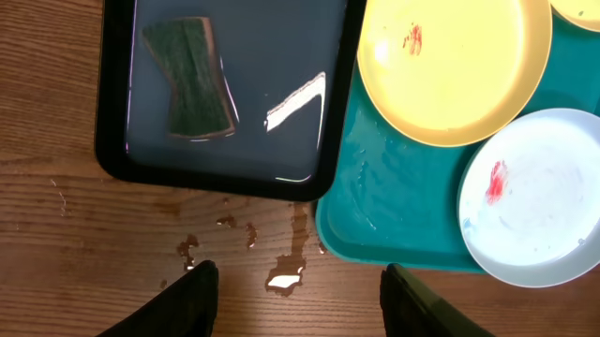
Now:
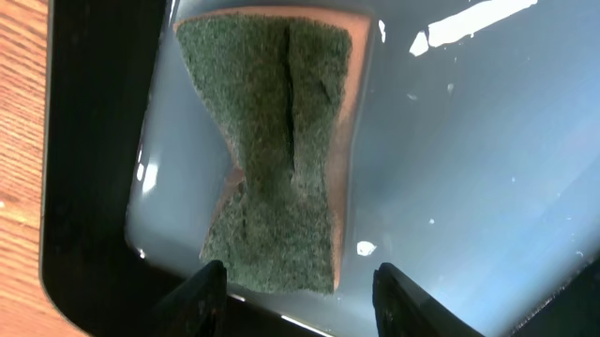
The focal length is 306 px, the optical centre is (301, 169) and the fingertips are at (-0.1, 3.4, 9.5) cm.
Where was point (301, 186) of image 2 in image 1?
[203, 82]
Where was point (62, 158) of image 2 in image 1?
[104, 81]
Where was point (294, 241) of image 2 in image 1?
[206, 105]
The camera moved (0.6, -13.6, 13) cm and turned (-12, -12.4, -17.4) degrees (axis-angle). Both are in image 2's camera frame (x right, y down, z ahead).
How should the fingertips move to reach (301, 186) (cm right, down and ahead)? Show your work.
In image 1: (203, 82)
Lens distortion: small
With the camera's turn undone = (203, 82) rotated by (12, 12.4, 17.4) degrees = (308, -5)
Shift in y = -5 - 186 = -191 px
Pixels from centre = -5 - 169 = -174 px
Depth = (focal length · move down - pixels from centre · move ahead) / shift = (306 · (-13.6) - (-174) · 13) / (-191) = (-4161.6 - (-2262)) / (-191) = -1899.6 / (-191) = 9.9 cm
Right of the camera = (x - centre x) · depth / focal length = (301 - 301) · 9.9 / 306 = 0.0 cm
Down from the camera = (y - centre y) · depth / focal length = (186 - 169) · 9.9 / 306 = 0.6 cm
Offset = (right, down, depth) - fingertips = (0.0, 0.6, 9.9) - (-0.1, 3.4, 9.5) = (0.1, -2.8, 0.4) cm
Between the fingers? no
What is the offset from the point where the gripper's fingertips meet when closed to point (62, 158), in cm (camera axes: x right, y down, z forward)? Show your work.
In image 1: (104, 81)
Lens distortion: small
With the camera's turn undone = (104, 81) rotated by (12, 12.4, 17.4) degrees = (215, -27)
Shift in y = -27 - 158 = -185 px
Pixels from centre = -27 - 169 = -196 px
Depth = (focal length · move down - pixels from centre · move ahead) / shift = (306 · (-13.6) - (-196) · 13) / (-185) = (-4161.6 - (-2548)) / (-185) = -1613.6 / (-185) = 8.7 cm
Right of the camera = (x - centre x) · depth / focal length = (62 - 301) · 8.7 / 306 = -6.8 cm
Down from the camera = (y - centre y) · depth / focal length = (158 - 169) · 8.7 / 306 = -0.3 cm
Offset = (right, down, depth) - fingertips = (-6.8, -0.3, 8.7) - (-0.1, 3.4, 9.5) = (-6.7, -3.7, -0.8) cm
Between the fingers? no
